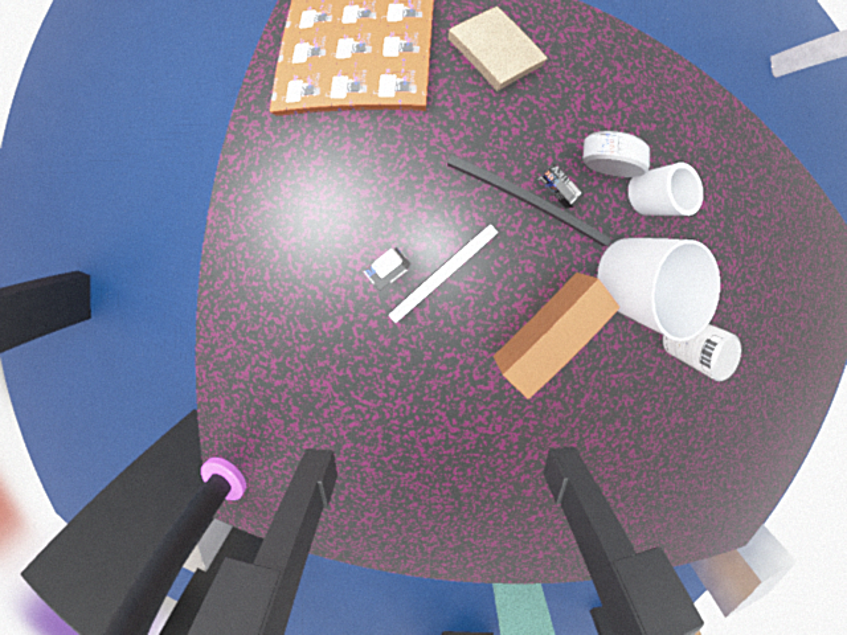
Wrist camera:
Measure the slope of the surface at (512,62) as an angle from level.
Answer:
Around 0 deg.
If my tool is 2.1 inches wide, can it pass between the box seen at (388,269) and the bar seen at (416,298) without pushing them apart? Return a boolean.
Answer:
False
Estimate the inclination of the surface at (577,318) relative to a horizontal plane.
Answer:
Around 0 deg.
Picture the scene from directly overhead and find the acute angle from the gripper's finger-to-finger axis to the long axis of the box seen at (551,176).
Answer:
Around 43 deg.
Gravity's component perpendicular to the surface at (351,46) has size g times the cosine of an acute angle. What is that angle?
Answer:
Around 0 deg.
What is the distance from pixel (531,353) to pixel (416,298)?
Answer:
Around 5.9 inches.
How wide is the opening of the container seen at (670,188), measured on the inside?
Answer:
Around 2.1 inches.
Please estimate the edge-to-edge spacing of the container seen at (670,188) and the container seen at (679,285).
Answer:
Around 1.4 inches.
